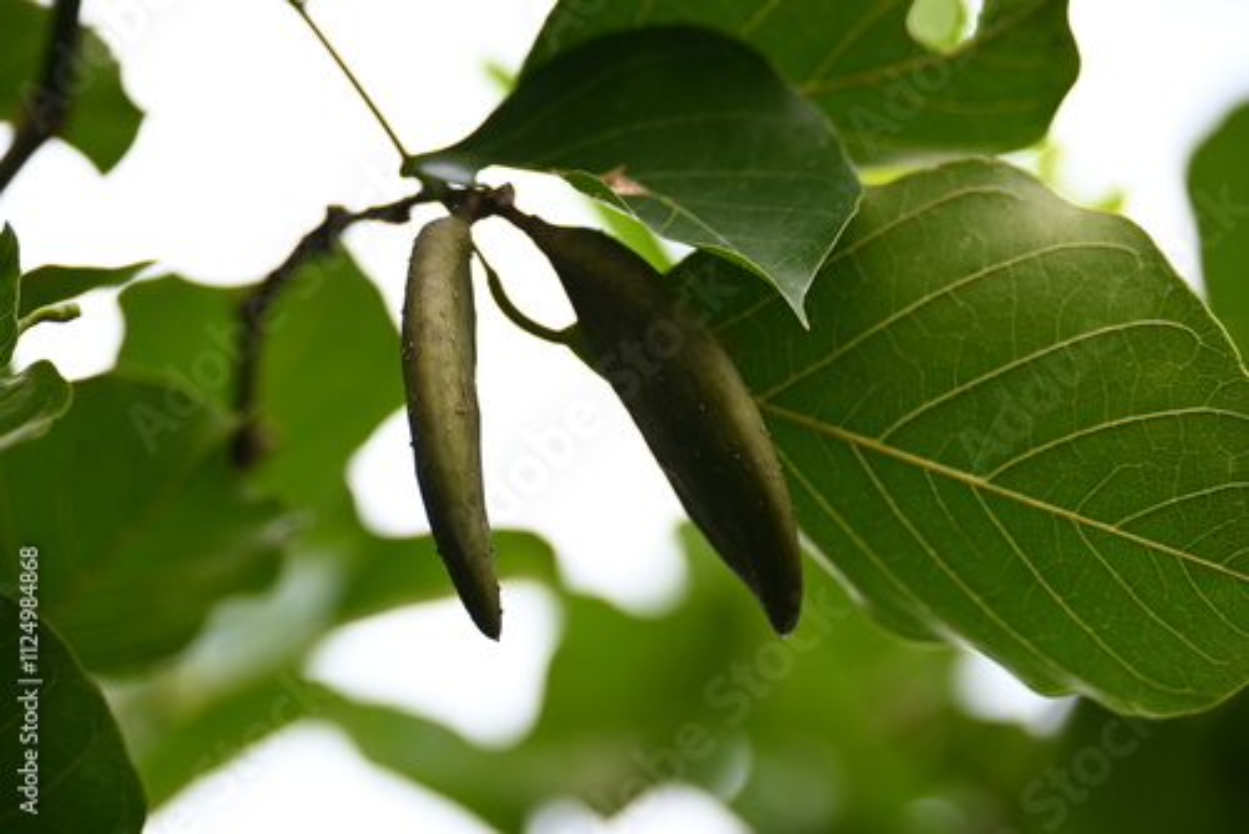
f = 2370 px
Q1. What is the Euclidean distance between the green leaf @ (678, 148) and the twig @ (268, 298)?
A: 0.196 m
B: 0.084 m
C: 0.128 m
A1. C

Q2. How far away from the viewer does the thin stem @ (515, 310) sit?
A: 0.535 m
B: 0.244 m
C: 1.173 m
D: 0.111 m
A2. A

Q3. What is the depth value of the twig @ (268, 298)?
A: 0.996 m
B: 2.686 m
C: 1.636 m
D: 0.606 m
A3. D

